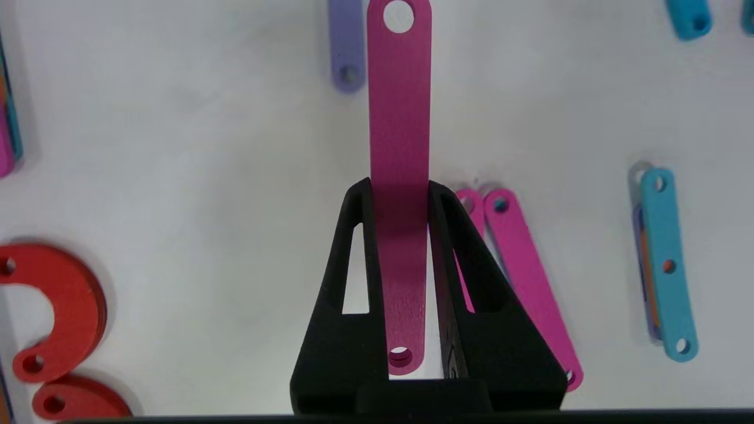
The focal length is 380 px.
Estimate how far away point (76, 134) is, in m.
0.189
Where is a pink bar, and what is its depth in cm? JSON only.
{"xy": [399, 118], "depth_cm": 11.4}
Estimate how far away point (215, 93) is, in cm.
19.6
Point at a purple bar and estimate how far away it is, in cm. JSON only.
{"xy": [346, 47], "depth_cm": 19.7}
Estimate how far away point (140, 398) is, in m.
0.201
